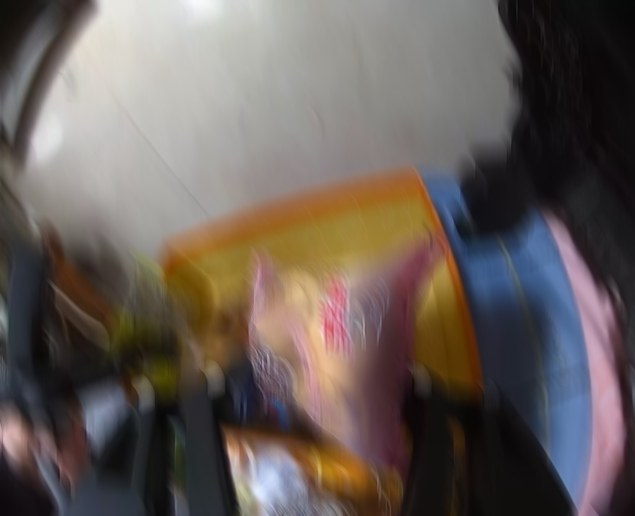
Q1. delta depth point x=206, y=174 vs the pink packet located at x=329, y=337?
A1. Around 24.2 centimetres deeper.

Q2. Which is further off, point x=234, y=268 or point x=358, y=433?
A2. The farther one is point x=234, y=268.

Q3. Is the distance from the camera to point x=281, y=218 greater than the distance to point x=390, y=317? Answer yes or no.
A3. Yes.

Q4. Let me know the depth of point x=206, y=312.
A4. Estimated at 35.2 centimetres.

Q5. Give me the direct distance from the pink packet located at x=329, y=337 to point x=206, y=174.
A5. Roughly 33.6 centimetres.

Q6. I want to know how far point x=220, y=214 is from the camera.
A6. Depth: 38.3 centimetres.

